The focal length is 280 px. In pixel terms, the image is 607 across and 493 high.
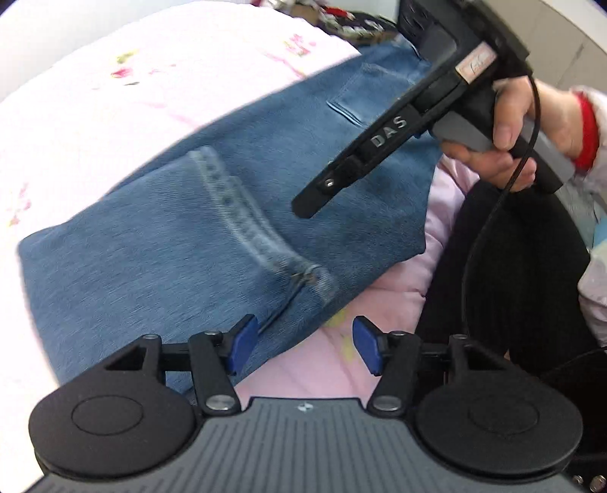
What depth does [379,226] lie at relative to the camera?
229mm

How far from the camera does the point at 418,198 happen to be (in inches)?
9.99

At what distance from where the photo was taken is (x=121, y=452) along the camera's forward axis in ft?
0.122

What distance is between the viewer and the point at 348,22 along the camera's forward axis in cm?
172.8

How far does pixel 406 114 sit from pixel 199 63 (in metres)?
0.452

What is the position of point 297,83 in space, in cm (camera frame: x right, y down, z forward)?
(-1.1, -25.2, 36.7)

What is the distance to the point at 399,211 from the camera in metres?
0.241

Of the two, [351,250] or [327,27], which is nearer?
[351,250]

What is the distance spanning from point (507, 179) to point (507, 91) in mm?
69

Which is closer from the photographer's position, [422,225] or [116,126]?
[422,225]

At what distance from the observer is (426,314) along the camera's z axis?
0.249m

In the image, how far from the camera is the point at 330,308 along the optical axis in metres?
0.201

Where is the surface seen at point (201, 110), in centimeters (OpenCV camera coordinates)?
(-14.6, -20.3, 34.8)

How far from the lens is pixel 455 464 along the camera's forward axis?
0.123 feet

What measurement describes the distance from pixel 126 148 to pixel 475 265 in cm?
43.3

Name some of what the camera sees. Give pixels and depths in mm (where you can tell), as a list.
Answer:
- back pocket (353,102): 353 mm
- leg hems (235,208)
- pink floral quilt (114,94): 358 mm

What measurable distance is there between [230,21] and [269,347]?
70.8 cm

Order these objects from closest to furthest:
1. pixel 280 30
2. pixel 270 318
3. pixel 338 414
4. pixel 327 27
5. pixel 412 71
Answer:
pixel 338 414, pixel 270 318, pixel 412 71, pixel 280 30, pixel 327 27
